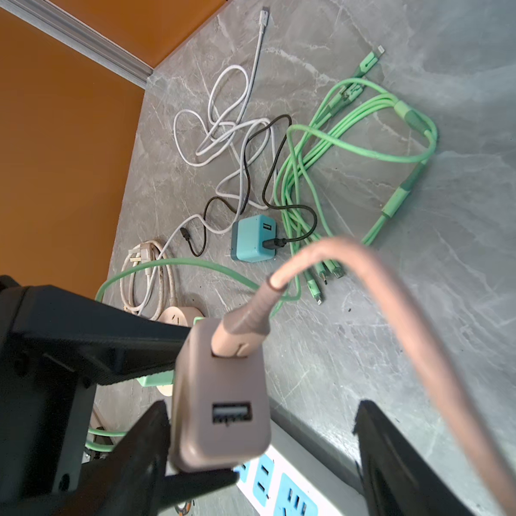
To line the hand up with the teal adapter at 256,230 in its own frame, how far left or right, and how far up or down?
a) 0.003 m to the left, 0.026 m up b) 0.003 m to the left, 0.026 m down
b)
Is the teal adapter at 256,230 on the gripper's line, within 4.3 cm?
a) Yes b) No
a)
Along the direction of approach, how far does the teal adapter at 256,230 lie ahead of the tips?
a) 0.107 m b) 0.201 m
b)
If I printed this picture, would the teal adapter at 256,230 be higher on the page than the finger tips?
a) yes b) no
a)
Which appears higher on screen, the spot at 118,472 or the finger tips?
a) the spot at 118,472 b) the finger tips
b)
